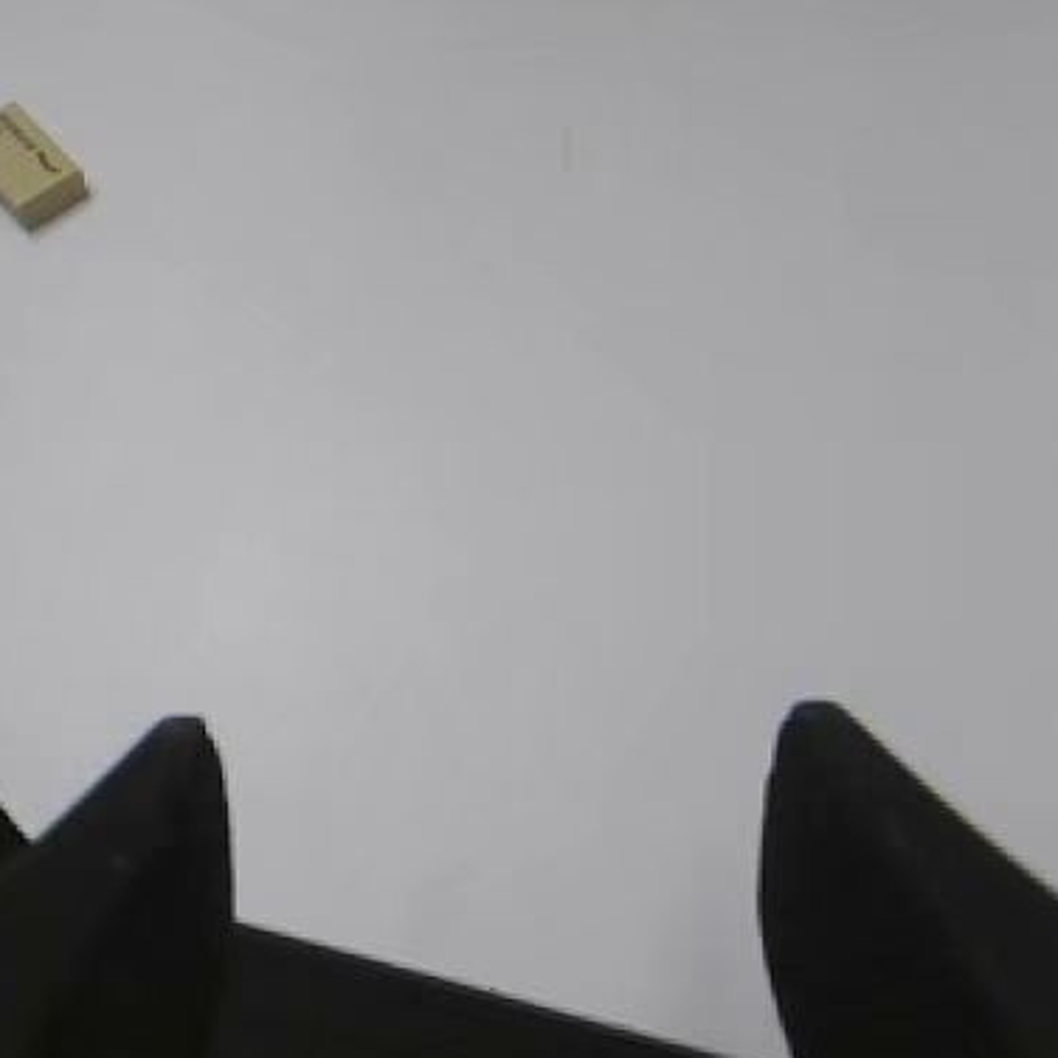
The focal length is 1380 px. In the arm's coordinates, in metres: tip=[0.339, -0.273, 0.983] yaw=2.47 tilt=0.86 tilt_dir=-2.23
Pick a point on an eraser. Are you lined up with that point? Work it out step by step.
Eraser: at (9, 153)
Going straight down, the gripper lands at: (503, 1036)
Error right in the image ~ -0.131 m
Error up in the image ~ 0.226 m
Image right, in the arm's axes = (cos(yaw), sin(yaw)) = (cos(2.47), sin(2.47)) = (-0.783, 0.622)
Image up, in the arm's axes = (-sin(yaw), cos(yaw)) = (-0.622, -0.783)
Move = error right * image right + error up * image up = -0.131 * (-0.783, 0.622) + 0.226 * (-0.622, -0.783) = (-0.038, -0.258) m
Target = tip + move = (0.339, -0.273) + (-0.038, -0.258) = (0.301, -0.531) m
Length of the move = sqrt((-0.038)**2 + (-0.258)**2) = 0.261 m
Lined up (within 0.02 m)? 0.261 >= 0.02, so no
